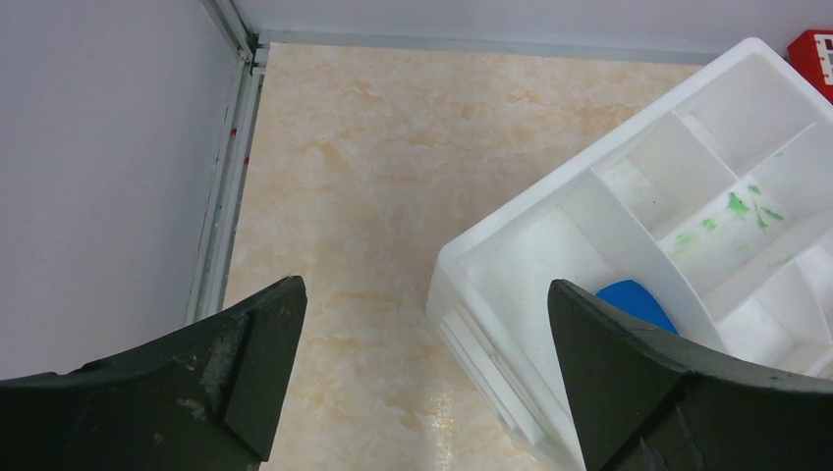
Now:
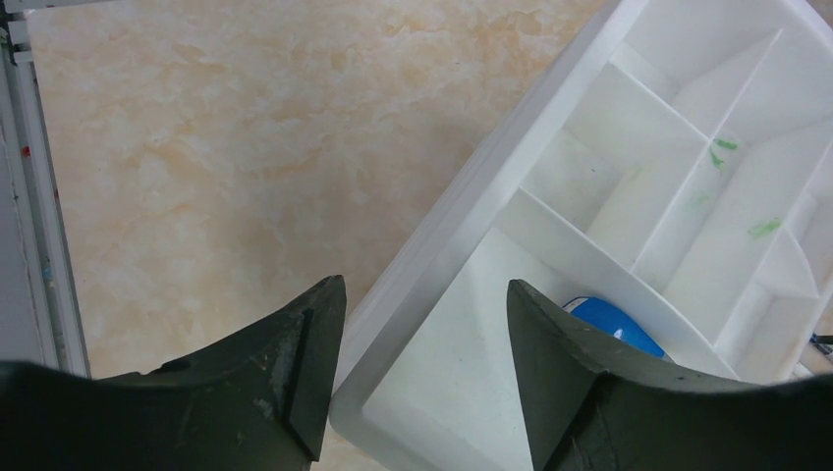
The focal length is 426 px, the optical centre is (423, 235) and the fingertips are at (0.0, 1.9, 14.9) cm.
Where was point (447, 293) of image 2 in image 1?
[498, 255]
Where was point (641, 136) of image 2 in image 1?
[691, 176]
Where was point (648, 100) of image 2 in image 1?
[698, 145]
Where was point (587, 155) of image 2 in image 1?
[652, 191]
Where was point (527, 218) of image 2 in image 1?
[593, 204]
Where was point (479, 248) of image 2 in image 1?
[539, 224]
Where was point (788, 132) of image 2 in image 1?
[824, 209]
